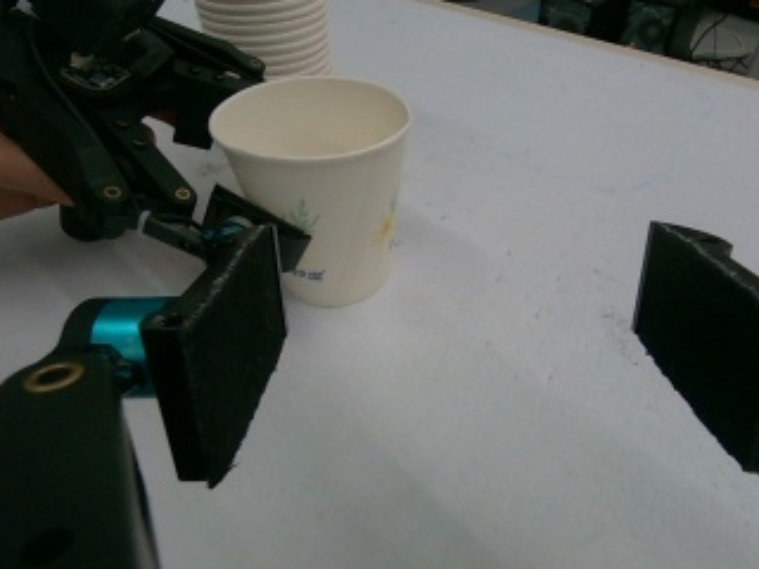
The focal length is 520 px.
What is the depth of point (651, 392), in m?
0.202
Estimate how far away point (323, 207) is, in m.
0.193
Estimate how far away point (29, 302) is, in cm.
23.7
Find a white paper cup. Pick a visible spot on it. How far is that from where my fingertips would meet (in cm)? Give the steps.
Where the fingertips would meet: pixel (460, 313), depth ≈ 11.2 cm
White paper cup: pixel (309, 131), depth ≈ 22.7 cm
Forward = object depth - fingertip depth = 22.7 - 11.2 = 11.5 cm
Right of the fingertips ≈ -5.7 cm
Down from the fingertips ≈ -7.4 cm
Straight-line distance = √(forward² + right² + down²) = √(11.5² + (-5.7)² + (-7.4)²) = 14.8 cm
